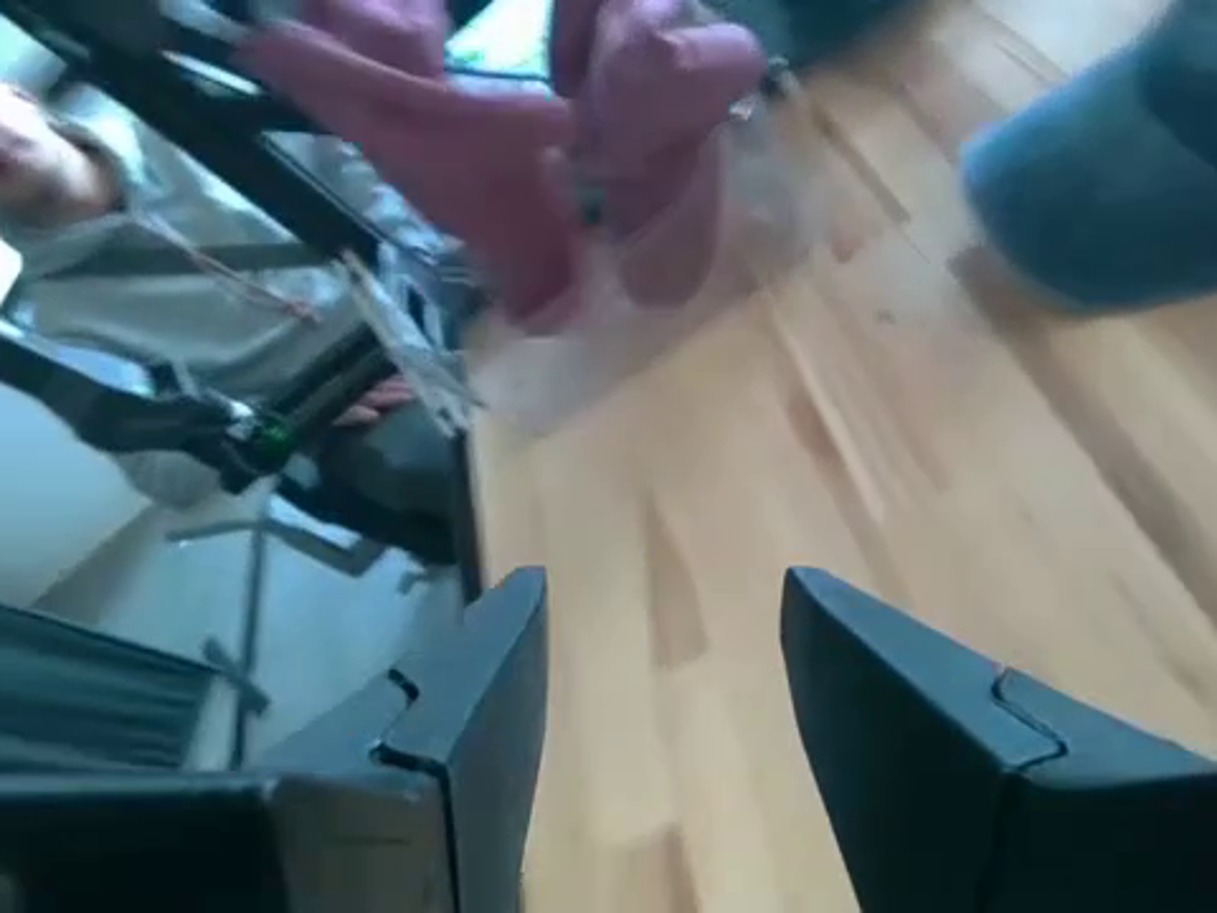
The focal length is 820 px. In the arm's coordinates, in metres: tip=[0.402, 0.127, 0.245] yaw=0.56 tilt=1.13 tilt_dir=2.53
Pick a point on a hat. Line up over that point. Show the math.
Hat: pixel (1197, 168)
Where the gripper would land: (1127, 866)
Error right in the image ≈ 0.112 m
Error up in the image ≈ 0.228 m
Image right, in the arm's axes = (cos(yaw), sin(yaw)) = (cos(0.56), sin(0.56)) = (0.847, 0.531)
Image up, in the arm's axes = (-sin(yaw), cos(yaw)) = (-0.531, 0.847)
Move = error right * image right + error up * image up = 0.112 * (0.847, 0.531) + 0.228 * (-0.531, 0.847) = (-0.026, 0.253) m
Target = tip + move = (0.402, 0.127) + (-0.026, 0.253) = (0.376, 0.380) m
Length of the move = sqrt((-0.026)^2 + 0.253^2) = 0.254 m
Lined up before the move (within 0.02 m)? 0.254 >= 0.02, so no
